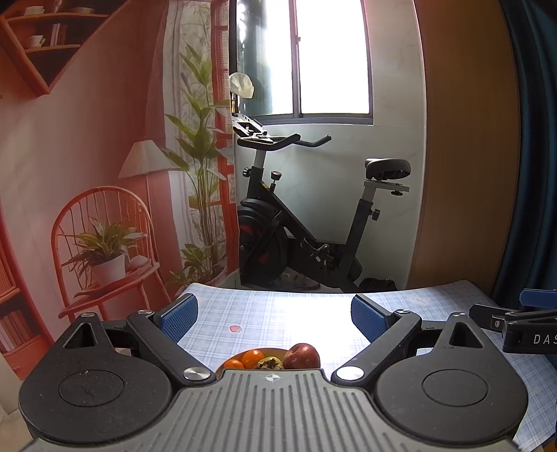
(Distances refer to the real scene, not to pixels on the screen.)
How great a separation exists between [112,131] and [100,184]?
0.569ft

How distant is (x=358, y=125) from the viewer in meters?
1.196

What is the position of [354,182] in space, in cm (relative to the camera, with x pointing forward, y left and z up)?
(130.9, -40.6, 26.6)

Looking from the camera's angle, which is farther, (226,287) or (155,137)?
(226,287)

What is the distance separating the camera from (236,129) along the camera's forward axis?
3.758 ft

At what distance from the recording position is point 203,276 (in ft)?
3.672

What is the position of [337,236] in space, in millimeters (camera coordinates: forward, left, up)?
(1448, -338, -26)

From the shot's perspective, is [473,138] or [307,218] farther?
[307,218]

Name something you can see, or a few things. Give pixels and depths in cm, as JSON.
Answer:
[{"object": "exercise bike", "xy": [295, 221], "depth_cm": 123.3}, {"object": "red apple", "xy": [302, 355], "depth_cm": 35.4}, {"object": "wooden panel", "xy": [467, 156], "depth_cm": 55.7}, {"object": "yellowish fruit", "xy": [269, 363], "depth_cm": 37.6}]

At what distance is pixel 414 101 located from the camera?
1.037m

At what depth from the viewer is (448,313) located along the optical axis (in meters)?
0.498

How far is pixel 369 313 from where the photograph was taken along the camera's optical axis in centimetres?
11.2

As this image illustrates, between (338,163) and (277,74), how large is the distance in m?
0.780

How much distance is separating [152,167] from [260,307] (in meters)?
0.619

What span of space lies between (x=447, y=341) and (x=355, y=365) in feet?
0.109

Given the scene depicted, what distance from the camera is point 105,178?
65.8 cm

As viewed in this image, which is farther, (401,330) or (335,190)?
(335,190)

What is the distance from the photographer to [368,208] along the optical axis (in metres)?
1.044
